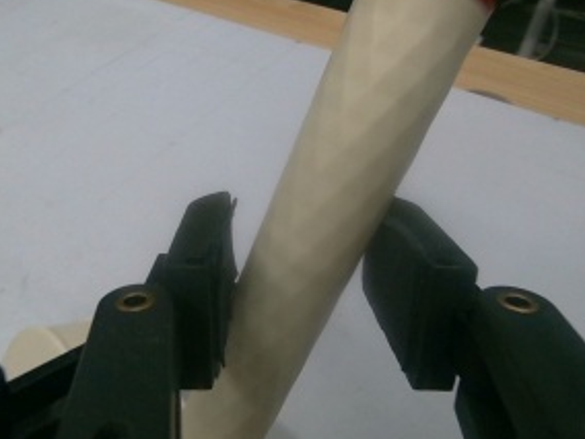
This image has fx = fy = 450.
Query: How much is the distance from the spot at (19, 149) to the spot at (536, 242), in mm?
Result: Roughly 325 mm in a straight line.
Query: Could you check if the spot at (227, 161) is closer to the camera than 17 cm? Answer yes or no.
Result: no
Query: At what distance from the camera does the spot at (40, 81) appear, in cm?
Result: 35.1 cm from the camera.
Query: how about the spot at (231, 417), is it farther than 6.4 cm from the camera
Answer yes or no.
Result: yes
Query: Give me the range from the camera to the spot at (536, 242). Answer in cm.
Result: The depth is 23.9 cm.
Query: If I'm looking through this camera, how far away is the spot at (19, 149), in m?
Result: The camera is 0.296 m from the spot at (19, 149).
